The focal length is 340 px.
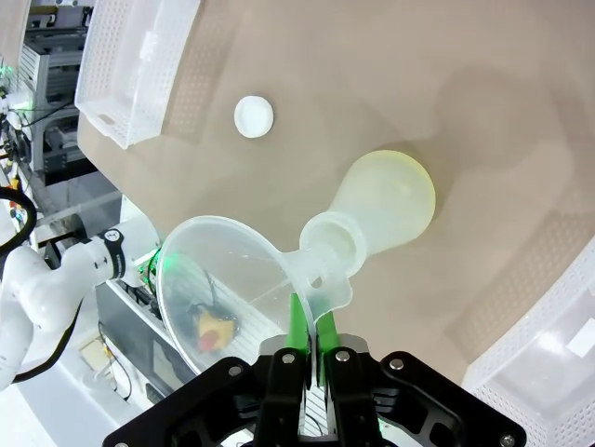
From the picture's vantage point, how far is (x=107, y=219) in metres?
2.33

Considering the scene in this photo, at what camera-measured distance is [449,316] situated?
14.55 inches

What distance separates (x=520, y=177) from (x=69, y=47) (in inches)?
75.89

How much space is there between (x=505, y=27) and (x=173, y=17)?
410mm

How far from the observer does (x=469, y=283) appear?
1.138ft

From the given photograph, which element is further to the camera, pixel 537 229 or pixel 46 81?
pixel 46 81

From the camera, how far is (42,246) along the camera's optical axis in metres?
2.02

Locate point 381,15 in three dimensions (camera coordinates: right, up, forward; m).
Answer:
(0.088, 0.226, 0.302)

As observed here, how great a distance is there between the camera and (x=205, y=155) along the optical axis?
1.569 feet

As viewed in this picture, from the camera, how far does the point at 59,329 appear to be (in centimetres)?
52.7

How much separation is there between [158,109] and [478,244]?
1.591 ft

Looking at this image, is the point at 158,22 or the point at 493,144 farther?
the point at 158,22

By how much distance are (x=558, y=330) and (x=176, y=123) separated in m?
0.61

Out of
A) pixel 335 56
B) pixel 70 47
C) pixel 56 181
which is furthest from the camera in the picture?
pixel 56 181

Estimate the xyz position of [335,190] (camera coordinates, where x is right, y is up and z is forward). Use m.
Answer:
(0.043, 0.045, 0.395)

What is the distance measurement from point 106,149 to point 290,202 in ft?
1.49

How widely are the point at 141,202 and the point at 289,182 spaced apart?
336mm

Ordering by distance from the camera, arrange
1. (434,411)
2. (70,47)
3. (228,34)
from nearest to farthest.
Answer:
(434,411)
(228,34)
(70,47)

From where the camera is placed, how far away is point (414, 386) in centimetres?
9.0

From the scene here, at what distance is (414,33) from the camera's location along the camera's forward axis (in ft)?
0.96

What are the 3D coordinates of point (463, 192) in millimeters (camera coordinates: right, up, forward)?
(172, 38, 323)

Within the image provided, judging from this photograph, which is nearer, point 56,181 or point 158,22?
point 158,22

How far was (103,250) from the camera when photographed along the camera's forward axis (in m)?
0.68
